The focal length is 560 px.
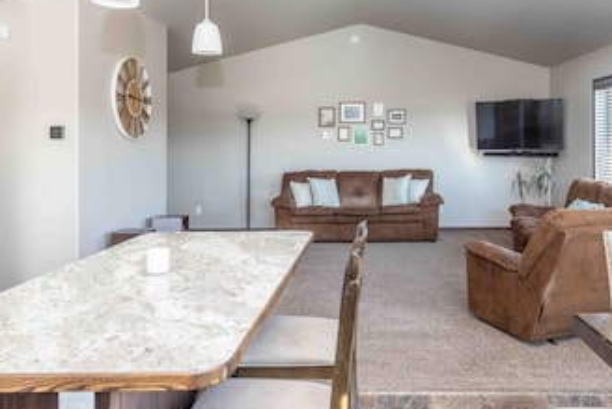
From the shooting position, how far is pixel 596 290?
3.26m

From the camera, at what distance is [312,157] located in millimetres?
8122

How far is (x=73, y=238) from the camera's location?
4621 millimetres

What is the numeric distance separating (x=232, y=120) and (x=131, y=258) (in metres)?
6.16

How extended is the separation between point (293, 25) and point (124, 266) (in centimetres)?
559

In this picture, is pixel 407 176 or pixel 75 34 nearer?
pixel 75 34

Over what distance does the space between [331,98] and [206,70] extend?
187cm

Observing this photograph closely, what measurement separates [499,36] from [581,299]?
4.32 m

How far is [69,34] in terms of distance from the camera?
445cm

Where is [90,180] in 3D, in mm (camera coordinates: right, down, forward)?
(-1712, -220, 4728)

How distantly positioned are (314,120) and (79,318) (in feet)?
22.3

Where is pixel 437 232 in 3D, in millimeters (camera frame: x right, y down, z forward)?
(1741, 351, 7178)

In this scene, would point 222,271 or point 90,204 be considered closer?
point 222,271

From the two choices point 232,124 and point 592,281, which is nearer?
point 592,281

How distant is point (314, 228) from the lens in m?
7.17

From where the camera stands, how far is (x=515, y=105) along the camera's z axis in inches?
283

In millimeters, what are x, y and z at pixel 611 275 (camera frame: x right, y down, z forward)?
(1188, 274, 2072)

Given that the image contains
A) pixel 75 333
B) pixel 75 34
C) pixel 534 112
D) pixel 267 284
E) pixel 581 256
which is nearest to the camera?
pixel 75 333

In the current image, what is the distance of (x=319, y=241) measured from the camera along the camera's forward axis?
7.18 m

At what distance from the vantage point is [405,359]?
324 cm

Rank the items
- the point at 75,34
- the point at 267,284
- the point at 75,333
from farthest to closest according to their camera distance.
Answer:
the point at 75,34 → the point at 267,284 → the point at 75,333

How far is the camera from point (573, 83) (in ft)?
22.1

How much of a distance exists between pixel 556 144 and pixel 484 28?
1.91m
